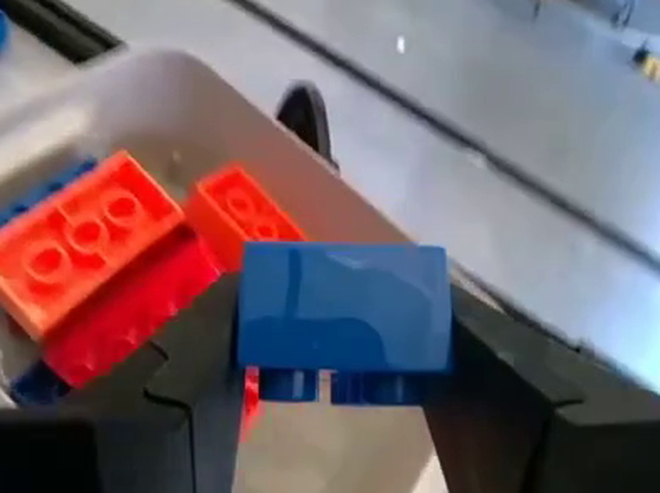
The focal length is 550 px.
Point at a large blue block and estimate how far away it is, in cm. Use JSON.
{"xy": [345, 302], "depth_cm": 7.9}
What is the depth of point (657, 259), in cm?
176.0
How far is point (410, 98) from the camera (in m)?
1.816
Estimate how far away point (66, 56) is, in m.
0.313
